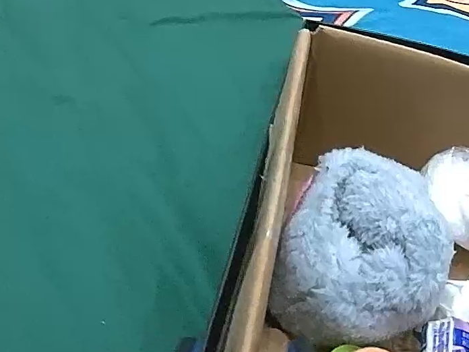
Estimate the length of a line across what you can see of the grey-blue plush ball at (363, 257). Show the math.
Physical size ≈ 8.4 cm
Endpoints: (331, 343), (399, 164)
Apparent size = √((399 − 331)² + (343 − 164)²) = 191 px
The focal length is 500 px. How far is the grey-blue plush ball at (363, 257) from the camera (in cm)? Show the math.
Depth = focal length × physical size / apparent size = 500 × 8.4 / 191 = 22.0 cm
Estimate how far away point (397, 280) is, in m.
0.193
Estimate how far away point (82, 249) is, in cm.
27.7
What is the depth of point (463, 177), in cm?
23.0
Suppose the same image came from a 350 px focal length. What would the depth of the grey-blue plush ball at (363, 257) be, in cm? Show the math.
Depth = focal length × physical size / apparent size = 350 × 8.4 / 191 = 15.4 cm
